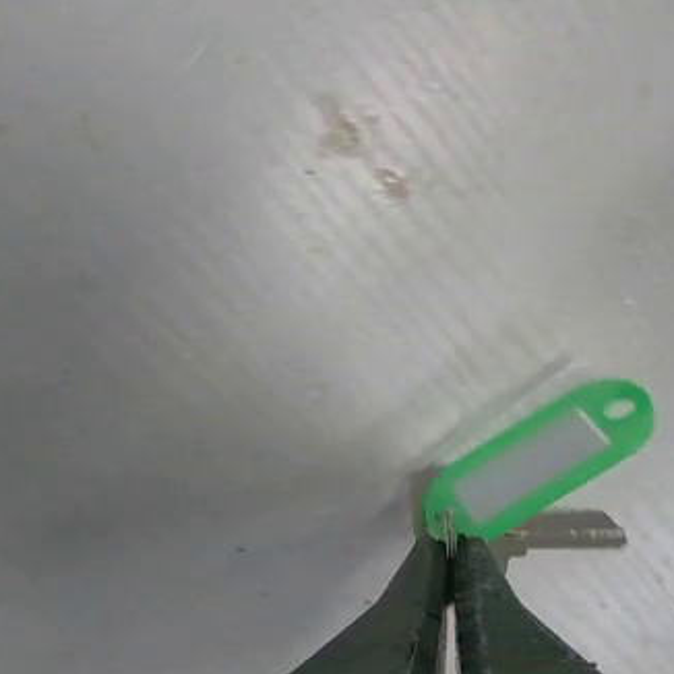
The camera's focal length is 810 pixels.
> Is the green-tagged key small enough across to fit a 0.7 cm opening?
no
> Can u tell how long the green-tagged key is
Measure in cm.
5.6
